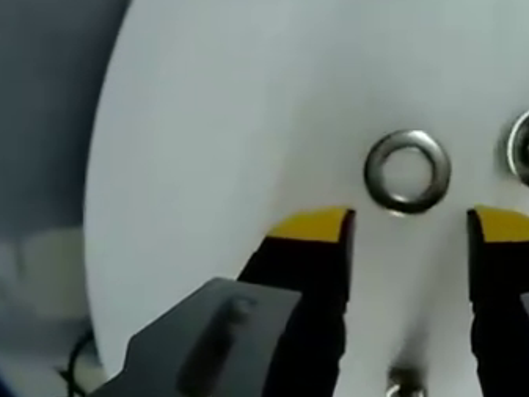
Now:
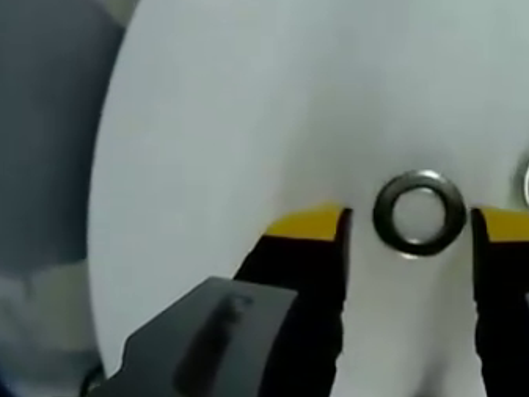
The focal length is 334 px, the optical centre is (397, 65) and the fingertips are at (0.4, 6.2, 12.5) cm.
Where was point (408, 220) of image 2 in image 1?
[396, 178]
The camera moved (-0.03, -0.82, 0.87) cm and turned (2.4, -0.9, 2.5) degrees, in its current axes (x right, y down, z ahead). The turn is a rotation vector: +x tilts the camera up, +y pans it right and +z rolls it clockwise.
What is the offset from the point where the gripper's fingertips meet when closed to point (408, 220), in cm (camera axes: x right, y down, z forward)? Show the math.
Same point in image 1: (396, 178)
Lens distortion: too large to triangulate
Depth by eye: about 12.0 cm
Right of the camera: about 0.4 cm
Down from the camera: about 6.1 cm
Offset = (right, down, depth) - fingertips = (0.4, 6.1, 12.0) - (0.4, 6.2, 12.5) = (0.0, -0.1, -0.5) cm
Between the fingers? yes
